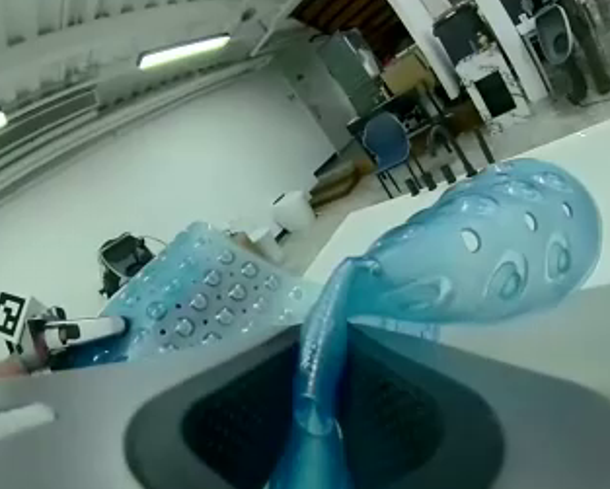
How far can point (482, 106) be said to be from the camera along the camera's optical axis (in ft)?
7.930

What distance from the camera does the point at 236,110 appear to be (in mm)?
4439

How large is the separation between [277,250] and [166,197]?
1.574 m

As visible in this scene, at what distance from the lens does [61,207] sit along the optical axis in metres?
2.757

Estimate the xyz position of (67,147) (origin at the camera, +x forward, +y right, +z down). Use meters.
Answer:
(2.468, -2.455, -0.886)

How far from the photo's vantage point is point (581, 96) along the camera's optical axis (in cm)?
163.6

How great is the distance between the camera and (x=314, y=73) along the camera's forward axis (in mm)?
4871

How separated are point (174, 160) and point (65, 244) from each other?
1.705 metres

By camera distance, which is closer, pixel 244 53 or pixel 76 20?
pixel 76 20

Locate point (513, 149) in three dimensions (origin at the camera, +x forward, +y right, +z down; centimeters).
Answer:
(213.0, 182.7, -77.3)

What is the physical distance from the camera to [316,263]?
1.542 m

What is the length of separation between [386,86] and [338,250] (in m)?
2.815

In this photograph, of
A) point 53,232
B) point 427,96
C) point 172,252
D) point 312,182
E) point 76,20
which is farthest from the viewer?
point 312,182

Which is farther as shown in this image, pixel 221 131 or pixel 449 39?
pixel 221 131

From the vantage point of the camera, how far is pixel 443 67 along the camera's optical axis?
3009 mm

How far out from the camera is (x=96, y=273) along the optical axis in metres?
2.944

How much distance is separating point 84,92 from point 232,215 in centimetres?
240.4

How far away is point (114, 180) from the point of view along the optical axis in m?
3.164

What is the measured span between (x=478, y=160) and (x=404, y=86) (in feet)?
4.729

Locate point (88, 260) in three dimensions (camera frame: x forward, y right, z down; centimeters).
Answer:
(290.5, -236.3, 25.0)

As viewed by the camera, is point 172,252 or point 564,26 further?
point 564,26

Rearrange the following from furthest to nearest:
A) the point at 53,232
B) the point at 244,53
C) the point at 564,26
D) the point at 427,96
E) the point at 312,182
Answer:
the point at 312,182 > the point at 244,53 > the point at 427,96 > the point at 53,232 > the point at 564,26

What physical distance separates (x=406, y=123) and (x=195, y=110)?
306.6 centimetres
